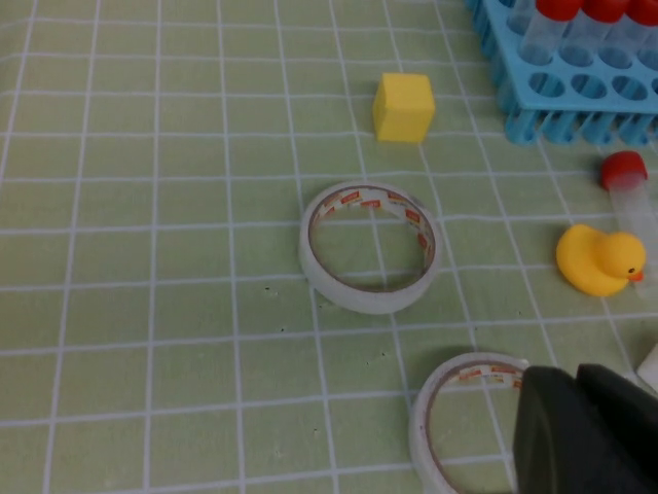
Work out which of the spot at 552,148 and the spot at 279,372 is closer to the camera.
spot at 279,372

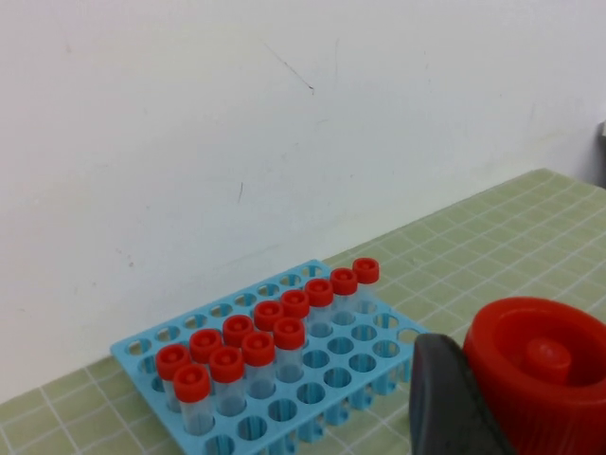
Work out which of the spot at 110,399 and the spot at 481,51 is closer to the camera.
spot at 110,399

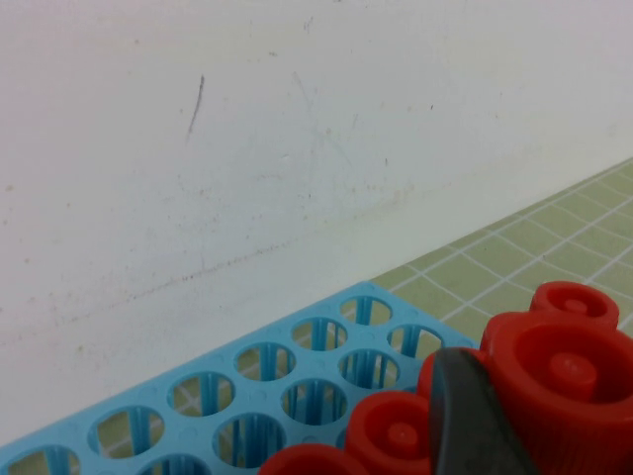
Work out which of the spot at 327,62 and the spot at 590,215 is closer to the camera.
spot at 327,62

